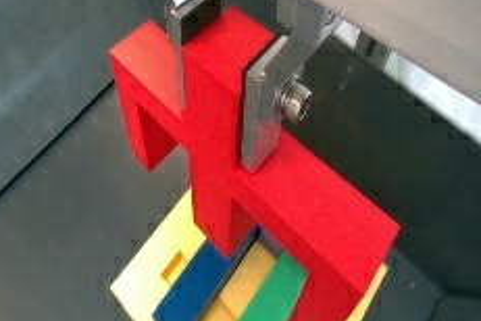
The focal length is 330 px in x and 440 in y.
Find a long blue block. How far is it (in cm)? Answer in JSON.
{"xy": [196, 288], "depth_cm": 34.8}
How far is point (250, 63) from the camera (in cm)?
12.5
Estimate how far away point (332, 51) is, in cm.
35.7
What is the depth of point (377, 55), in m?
0.394
